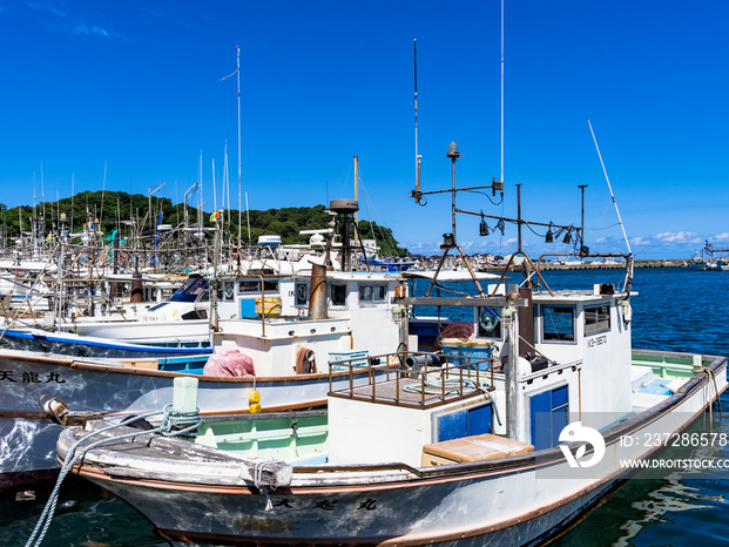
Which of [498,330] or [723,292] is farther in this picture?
[723,292]

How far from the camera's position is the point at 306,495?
6.71 meters

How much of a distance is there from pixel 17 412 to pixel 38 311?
1214 cm

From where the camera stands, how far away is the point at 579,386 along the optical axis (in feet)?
36.5

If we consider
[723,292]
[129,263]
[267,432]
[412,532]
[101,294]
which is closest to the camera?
[412,532]

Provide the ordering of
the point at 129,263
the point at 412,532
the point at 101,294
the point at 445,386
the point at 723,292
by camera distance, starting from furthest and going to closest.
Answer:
the point at 723,292, the point at 129,263, the point at 101,294, the point at 445,386, the point at 412,532

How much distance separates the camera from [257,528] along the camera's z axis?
7.11 meters

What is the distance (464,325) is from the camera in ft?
49.7

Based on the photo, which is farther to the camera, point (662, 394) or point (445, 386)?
point (662, 394)

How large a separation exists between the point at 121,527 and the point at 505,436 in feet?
22.6

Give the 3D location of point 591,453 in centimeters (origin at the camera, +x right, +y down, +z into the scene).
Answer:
(371, 295, 987)

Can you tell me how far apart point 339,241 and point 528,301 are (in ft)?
54.4

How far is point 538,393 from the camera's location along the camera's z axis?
9.89 meters

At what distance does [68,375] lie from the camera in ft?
38.3

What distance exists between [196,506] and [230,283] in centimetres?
1172

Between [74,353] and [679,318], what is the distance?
140ft

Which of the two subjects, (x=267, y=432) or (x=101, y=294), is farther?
(x=101, y=294)

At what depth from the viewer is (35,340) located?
14321 millimetres

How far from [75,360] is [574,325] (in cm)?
954

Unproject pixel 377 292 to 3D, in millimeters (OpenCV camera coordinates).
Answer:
(358, 545, 16764)

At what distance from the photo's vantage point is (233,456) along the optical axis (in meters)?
7.12

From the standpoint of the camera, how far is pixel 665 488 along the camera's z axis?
12.3 m

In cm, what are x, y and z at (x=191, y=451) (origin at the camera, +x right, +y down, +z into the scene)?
(-213, 219, 730)
